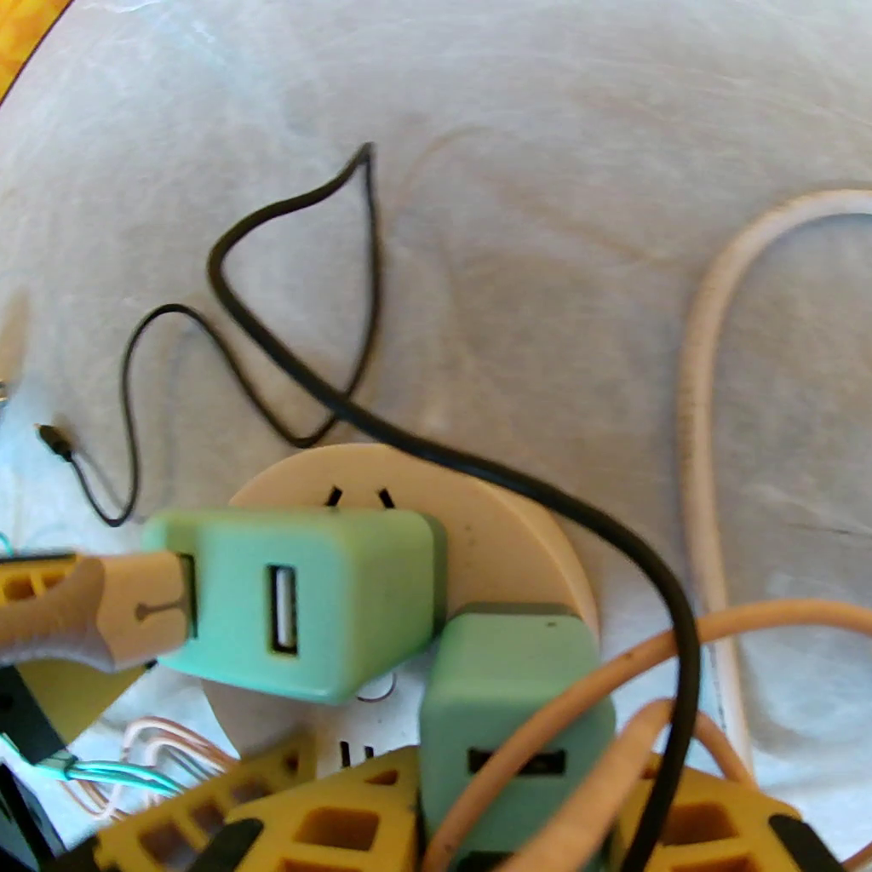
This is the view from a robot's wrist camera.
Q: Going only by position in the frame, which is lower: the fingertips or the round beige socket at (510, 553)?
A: The fingertips are lower in the frame.
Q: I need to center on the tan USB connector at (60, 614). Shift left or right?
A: It's left for the tan USB connector at (60, 614).
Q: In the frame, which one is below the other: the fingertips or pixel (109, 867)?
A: In the frame, pixel (109, 867) is below the fingertips.
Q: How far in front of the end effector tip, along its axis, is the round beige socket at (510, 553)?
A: It's 1.2 inches.
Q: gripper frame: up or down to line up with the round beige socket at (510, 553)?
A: Move the gripper up.
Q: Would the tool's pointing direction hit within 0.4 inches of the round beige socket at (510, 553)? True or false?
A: False.
